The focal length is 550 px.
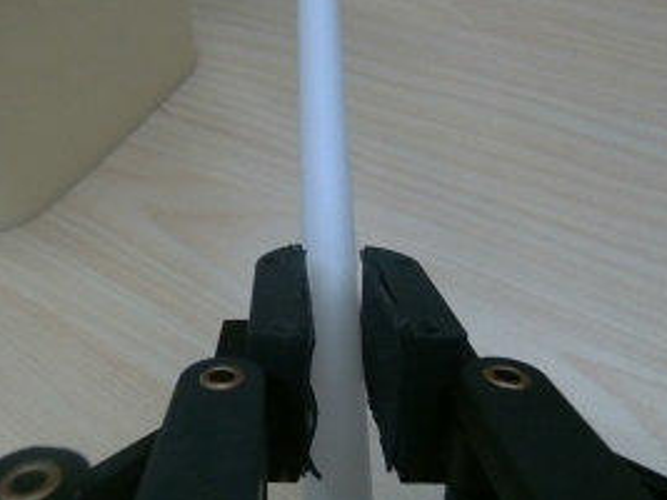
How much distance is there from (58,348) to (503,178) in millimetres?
177

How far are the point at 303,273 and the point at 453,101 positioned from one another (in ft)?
0.577

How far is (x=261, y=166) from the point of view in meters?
0.224

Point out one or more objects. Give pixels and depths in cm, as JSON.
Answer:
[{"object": "white stick", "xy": [326, 181], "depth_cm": 13.3}, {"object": "tub", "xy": [26, 93], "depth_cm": 17.8}]

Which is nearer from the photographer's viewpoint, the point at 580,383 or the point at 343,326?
the point at 343,326

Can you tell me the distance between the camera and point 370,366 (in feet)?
0.311

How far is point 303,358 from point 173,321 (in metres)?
0.119

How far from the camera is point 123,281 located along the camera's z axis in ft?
0.630

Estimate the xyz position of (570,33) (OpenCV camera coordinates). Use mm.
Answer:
(114, -105, 273)

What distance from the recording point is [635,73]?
256 millimetres

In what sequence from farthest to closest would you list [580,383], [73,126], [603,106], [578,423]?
[603,106] → [73,126] → [580,383] → [578,423]

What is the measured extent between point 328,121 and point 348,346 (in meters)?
0.068

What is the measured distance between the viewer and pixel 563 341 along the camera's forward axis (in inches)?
7.13

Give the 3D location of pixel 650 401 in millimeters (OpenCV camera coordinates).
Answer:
(95, 45, 170)

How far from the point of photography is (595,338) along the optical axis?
0.182 m

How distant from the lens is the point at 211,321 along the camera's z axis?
0.601ft

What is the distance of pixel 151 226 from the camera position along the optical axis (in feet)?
0.677

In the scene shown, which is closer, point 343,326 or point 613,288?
point 343,326
